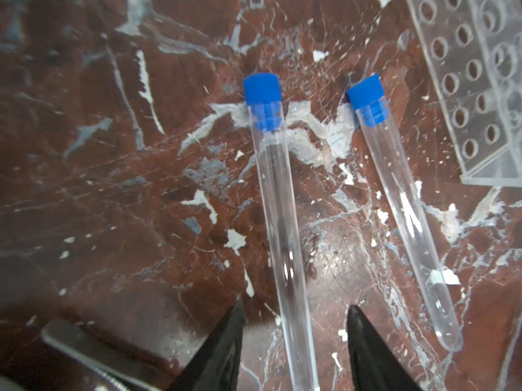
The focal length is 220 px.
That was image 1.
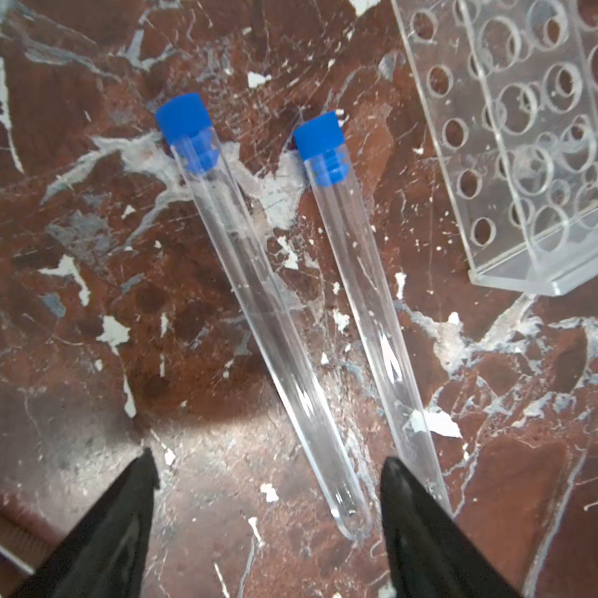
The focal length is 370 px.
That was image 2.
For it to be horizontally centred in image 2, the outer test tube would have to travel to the right.
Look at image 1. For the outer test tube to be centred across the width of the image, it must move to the left.
